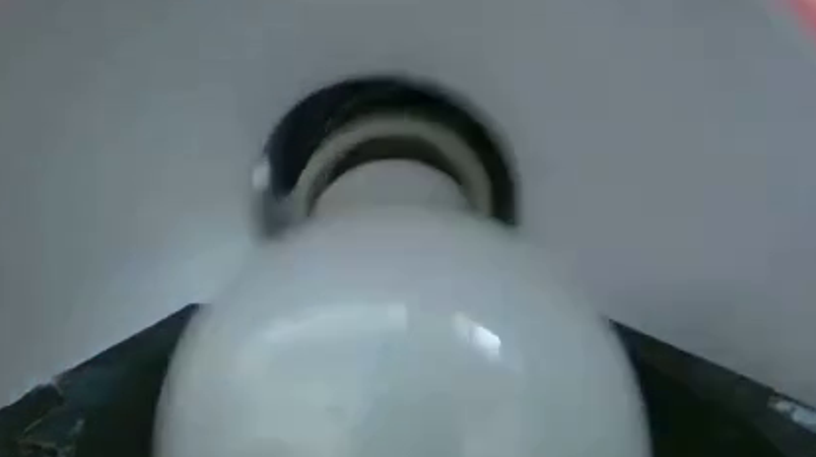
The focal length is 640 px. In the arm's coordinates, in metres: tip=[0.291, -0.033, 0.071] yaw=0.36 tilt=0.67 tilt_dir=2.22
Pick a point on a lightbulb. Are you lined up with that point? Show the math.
Lightbulb: at (395, 402)
Where the gripper would land if lowered vertically: (400, 341)
Offset right in the image: about 0.004 m
Offset up in the image: about -0.010 m
Image right, in the arm's axes = (cos(yaw), sin(yaw)) = (cos(0.36), sin(0.36)) = (0.936, 0.352)
Image up, in the arm's axes = (-sin(yaw), cos(yaw)) = (-0.352, 0.936)
Move = offset right * image right + offset up * image up = 0.004 * (0.936, 0.352) + (-0.010) * (-0.352, 0.936) = (0.007, -0.008) m
Goal = tip + move = (0.291, -0.033) + (0.007, -0.008) = (0.298, -0.041) m
Length of the move = sqrt(0.007^2 + (-0.008)^2) = 0.011 m
Lined up (within 0.02 m)? 0.011 < 0.02, so yes
